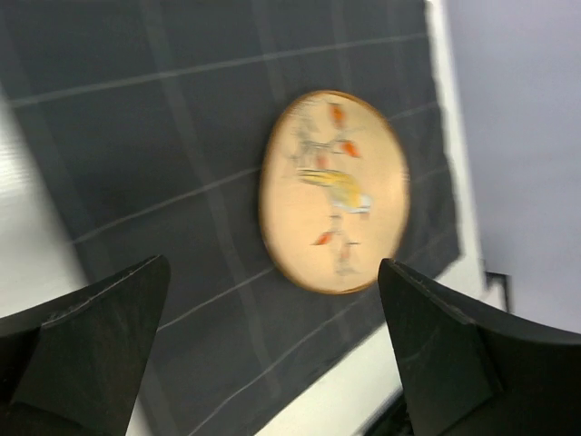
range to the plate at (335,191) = 36 cm
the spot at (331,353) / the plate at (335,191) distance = 17 cm
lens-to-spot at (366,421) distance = 43 cm
